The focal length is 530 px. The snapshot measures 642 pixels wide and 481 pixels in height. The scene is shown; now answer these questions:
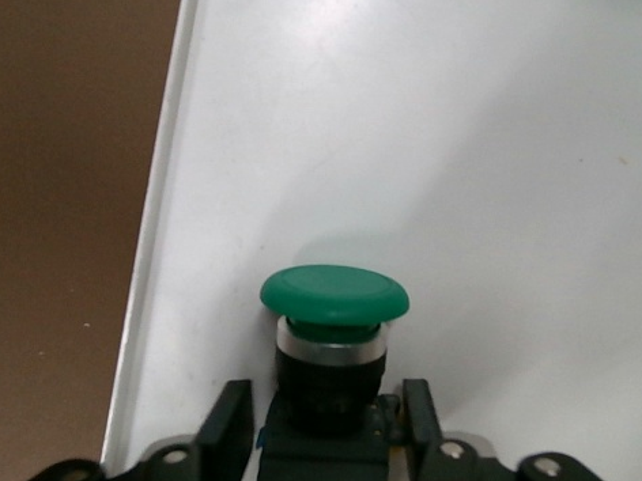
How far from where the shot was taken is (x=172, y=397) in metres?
0.162

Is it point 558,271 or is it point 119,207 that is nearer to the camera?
point 558,271

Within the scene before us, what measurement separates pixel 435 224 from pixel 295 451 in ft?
0.238

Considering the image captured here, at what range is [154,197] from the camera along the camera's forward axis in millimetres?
150

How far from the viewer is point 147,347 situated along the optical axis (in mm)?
158

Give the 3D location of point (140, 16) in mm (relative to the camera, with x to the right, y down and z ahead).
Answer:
(-77, -96, 225)

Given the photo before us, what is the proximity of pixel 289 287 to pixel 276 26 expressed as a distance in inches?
2.89

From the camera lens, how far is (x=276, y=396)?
0.144 metres

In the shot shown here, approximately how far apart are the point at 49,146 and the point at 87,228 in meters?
0.039

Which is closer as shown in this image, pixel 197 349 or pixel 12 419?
pixel 197 349

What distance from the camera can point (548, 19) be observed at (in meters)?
0.144

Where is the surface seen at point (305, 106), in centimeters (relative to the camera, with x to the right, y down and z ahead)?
(-0.4, -3.8, 14.9)

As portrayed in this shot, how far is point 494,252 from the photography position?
154mm

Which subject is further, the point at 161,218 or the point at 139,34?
the point at 139,34

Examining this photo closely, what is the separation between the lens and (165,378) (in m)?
0.161

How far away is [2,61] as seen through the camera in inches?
8.98

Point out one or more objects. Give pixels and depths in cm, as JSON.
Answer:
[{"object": "button", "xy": [332, 340], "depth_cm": 12.8}]

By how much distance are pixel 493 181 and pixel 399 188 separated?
0.091ft
